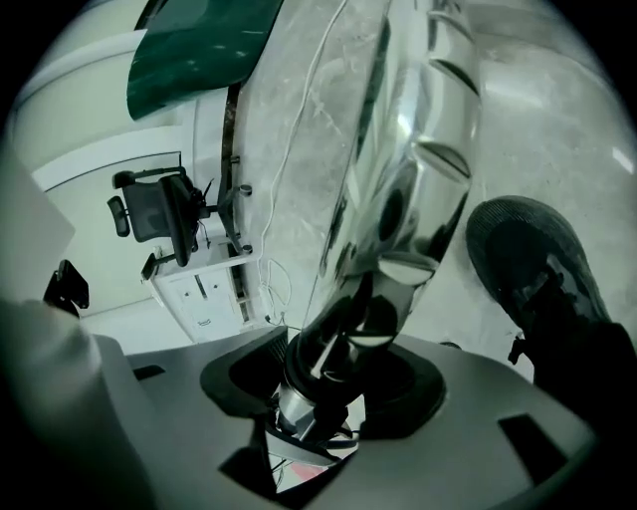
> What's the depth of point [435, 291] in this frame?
16.3 centimeters
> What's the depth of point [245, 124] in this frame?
66.6 centimeters
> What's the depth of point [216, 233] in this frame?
134.0 centimeters
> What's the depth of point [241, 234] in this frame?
111.7 centimeters
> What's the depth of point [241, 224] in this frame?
104.5 centimeters
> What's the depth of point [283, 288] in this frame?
59.6 centimeters
